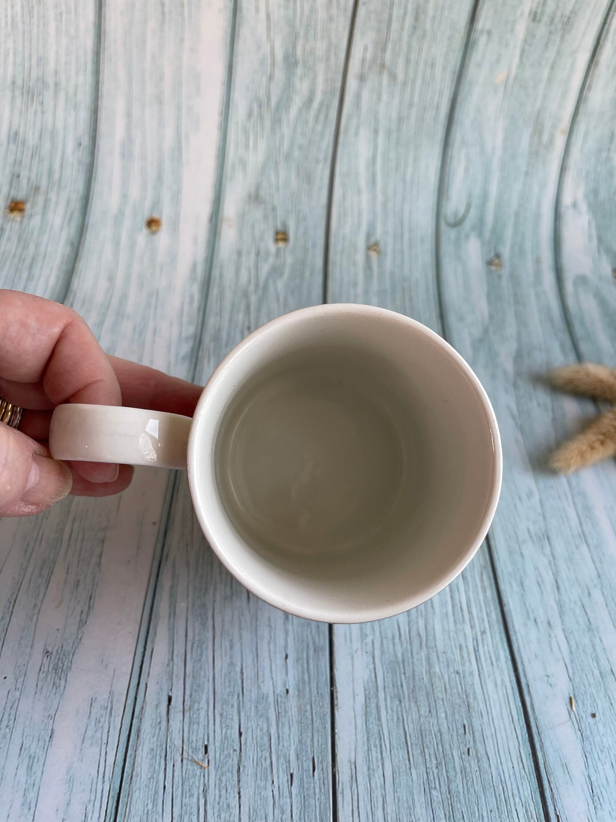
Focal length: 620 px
Input: Checking: how far is the mug handle at column 118, row 436 from the mug rim at column 357, row 611? Report lengths in inches. Just the number.
Output: 2.8
Input: Camera-to-mug handle range? Report lengths in inches. Just the number.
Output: 5.8
Input: Give an estimate of the distance between the spot at column 164, row 682 and the spot at column 475, row 630. Report lengths in inches. Just the number.
Output: 4.0
Input: How far does the spot at column 333, row 512 lie from the point of view of this shot? Report lengths in inches. Just the number.
Output: 8.3
Input: Estimate the camera's range to the mug rim. Report lengths in inches. Just the number.
Output: 5.9
Input: Let me know the depth of the spot at column 164, row 682. Report lengths in inches. Just the number.
Output: 7.6
Input: How far does the spot at column 475, row 630 lie from the point of view of this shot? Report lengths in inches. Just the number.
Output: 8.1
Input: the depth at the spot at column 142, row 523? Report lengths in inches. Just the number.
Output: 8.2
